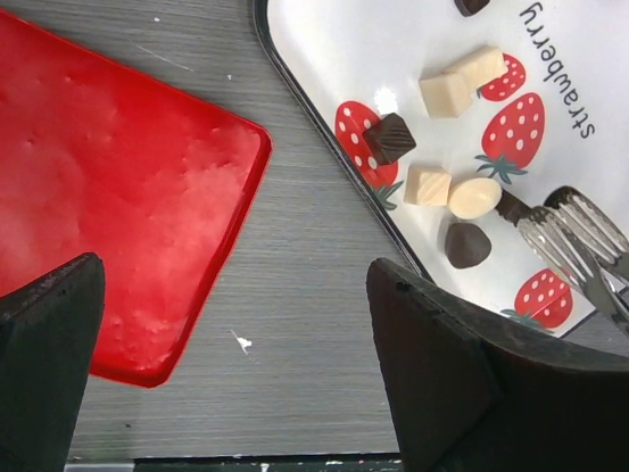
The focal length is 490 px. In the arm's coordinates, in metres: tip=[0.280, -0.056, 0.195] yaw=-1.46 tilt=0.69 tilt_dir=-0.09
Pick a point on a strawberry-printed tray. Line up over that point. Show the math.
Strawberry-printed tray: at (329, 10)
Where the gripper would land: (195, 180)
Offset right in the image ~ 0.085 m
Offset up in the image ~ 0.106 m
Image right, in the arm's axes = (cos(yaw), sin(yaw)) = (cos(-1.46), sin(-1.46)) = (0.111, -0.994)
Image up, in the arm's axes = (-sin(yaw), cos(yaw)) = (0.994, 0.111)
Move = offset right * image right + offset up * image up = 0.085 * (0.111, -0.994) + 0.106 * (0.994, 0.111) = (0.115, -0.073) m
Target = tip + move = (0.280, -0.056) + (0.115, -0.073) = (0.395, -0.129) m
Length of the move = sqrt(0.115**2 + (-0.073)**2) = 0.136 m
Lined up before moving (within 0.02 m)? 0.136 >= 0.02, so no
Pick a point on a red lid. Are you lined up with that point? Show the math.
Red lid: at (10, 158)
Where the gripper would land: (195, 180)
Offset right in the image ~ -0.115 m
Offset up in the image ~ 0.017 m
Image right, in the arm's axes = (cos(yaw), sin(yaw)) = (cos(-1.46), sin(-1.46)) = (0.111, -0.994)
Image up, in the arm's axes = (-sin(yaw), cos(yaw)) = (0.994, 0.111)
Move = offset right * image right + offset up * image up = -0.115 * (0.111, -0.994) + 0.017 * (0.994, 0.111) = (0.004, 0.116) m
Target = tip + move = (0.280, -0.056) + (0.004, 0.116) = (0.284, 0.060) m
Length of the move = sqrt(0.004**2 + 0.116**2) = 0.116 m
Lined up (within 0.02 m)? 0.116 >= 0.02, so no
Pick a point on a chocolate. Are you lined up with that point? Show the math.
Chocolate: at (389, 138)
Where the gripper would land: (195, 180)
Offset right in the image ~ 0.126 m
Offset up in the image ~ 0.026 m
Image right, in the arm's axes = (cos(yaw), sin(yaw)) = (cos(-1.46), sin(-1.46)) = (0.111, -0.994)
Image up, in the arm's axes = (-sin(yaw), cos(yaw)) = (0.994, 0.111)
Move = offset right * image right + offset up * image up = 0.126 * (0.111, -0.994) + 0.026 * (0.994, 0.111) = (0.040, -0.122) m
Target = tip + move = (0.280, -0.056) + (0.040, -0.122) = (0.320, -0.178) m
Length of the move = sqrt(0.040**2 + (-0.122)**2) = 0.128 m
Lined up (within 0.02 m)? 0.128 >= 0.02, so no
